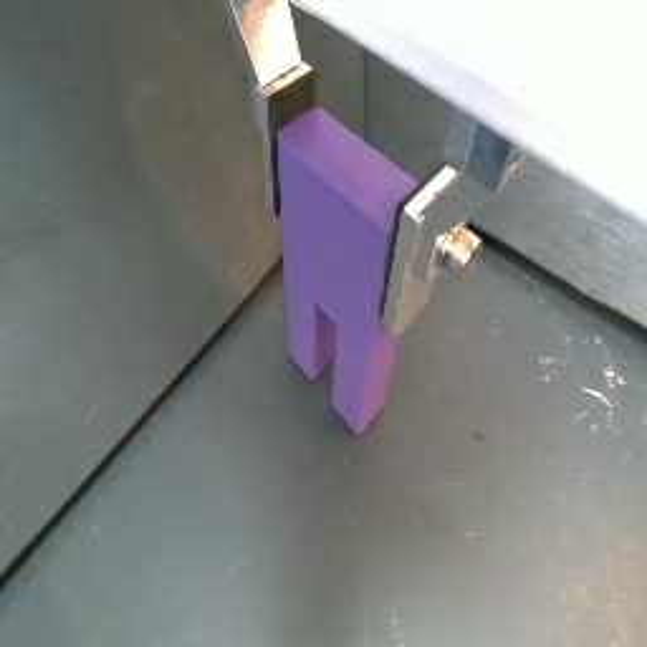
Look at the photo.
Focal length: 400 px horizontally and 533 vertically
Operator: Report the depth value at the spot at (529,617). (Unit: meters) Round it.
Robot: 0.16 meters
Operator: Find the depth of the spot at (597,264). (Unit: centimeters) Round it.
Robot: 22 centimeters
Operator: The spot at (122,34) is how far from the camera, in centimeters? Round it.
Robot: 19 centimeters
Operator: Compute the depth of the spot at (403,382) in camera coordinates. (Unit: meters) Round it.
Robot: 0.21 meters
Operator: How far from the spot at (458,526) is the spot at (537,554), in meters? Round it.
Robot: 0.03 meters
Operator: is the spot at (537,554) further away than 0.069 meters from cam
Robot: yes
